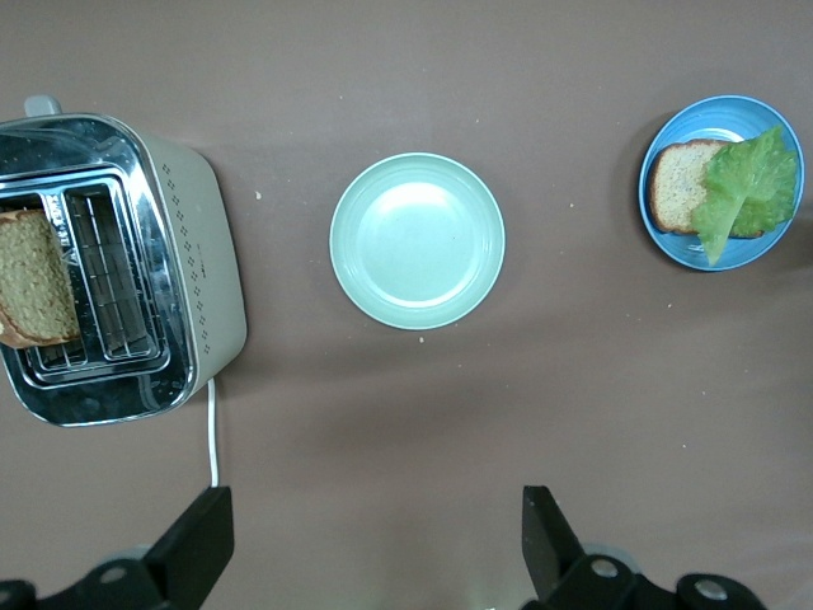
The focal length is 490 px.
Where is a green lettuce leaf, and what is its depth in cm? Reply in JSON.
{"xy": [752, 172], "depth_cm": 54.5}
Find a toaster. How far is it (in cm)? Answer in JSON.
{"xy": [131, 202], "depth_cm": 38.2}
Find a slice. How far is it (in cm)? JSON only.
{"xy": [38, 311], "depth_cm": 37.8}
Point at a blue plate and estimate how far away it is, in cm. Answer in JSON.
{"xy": [724, 117], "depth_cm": 56.8}
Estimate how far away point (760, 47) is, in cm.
56.5
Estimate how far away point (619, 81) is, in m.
0.562
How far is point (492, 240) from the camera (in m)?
0.566
